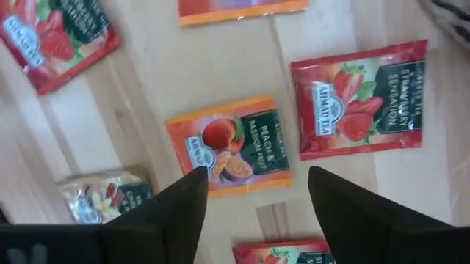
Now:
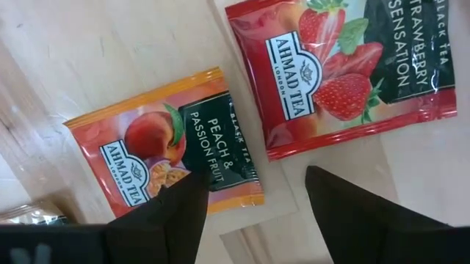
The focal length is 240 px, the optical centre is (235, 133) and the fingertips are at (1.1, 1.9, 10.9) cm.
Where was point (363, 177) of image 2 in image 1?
[359, 178]
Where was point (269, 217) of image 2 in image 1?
[294, 197]
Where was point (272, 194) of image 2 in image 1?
[299, 182]
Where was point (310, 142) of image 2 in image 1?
[329, 152]
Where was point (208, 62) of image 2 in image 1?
[266, 90]
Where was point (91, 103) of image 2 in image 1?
[182, 108]
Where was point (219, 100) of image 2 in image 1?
[269, 114]
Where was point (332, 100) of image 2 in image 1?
[347, 127]
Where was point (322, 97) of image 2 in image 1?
[341, 125]
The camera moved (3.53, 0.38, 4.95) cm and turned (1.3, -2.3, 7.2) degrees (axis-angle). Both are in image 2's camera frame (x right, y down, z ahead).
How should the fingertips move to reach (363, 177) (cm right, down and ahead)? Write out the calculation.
Same point in image 1: (359, 178)
Lens distortion: small, but there's too little parallax to triangulate reliably
Depth by eye: about 10.1 cm
Right of the camera = (x - centre x) * depth / focal length = (363 - 235) * 10.1 / 240 = 5.4 cm
Down from the camera = (y - centre y) * depth / focal length = (177 - 133) * 10.1 / 240 = 1.9 cm
From the fingertips = (right, down, depth) - fingertips = (5.4, 1.9, 10.1) - (1.1, 1.9, 10.9) = (4.3, 0.0, -0.8) cm
Between the fingers? maybe
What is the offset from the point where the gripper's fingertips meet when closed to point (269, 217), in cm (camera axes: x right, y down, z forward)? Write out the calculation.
Same point in image 1: (294, 197)
Lens distortion: small
Corrected for the turn = (294, 197) rotated by (-1.3, 2.3, -7.2) degrees = (313, 195)
Parallax in x = 313 - 269 = 44 px
Pixels from centre = 313 - 235 = 78 px
Depth = (focal length * move right - pixels from centre * move ahead) / parallax = (240 * 3.53 - 78 * 4.95) / 44 = (847.2 - 386.1) / 44 = 461.1 / 44 = 10.5 cm
Right of the camera = (x - centre x) * depth / focal length = (269 - 235) * 10.5 / 240 = 1.5 cm
Down from the camera = (y - centre y) * depth / focal length = (217 - 133) * 10.5 / 240 = 3.7 cm
From the fingertips = (right, down, depth) - fingertips = (1.5, 3.7, 10.5) - (1.1, 1.9, 10.9) = (0.4, 1.8, -0.4) cm
Between the fingers? maybe
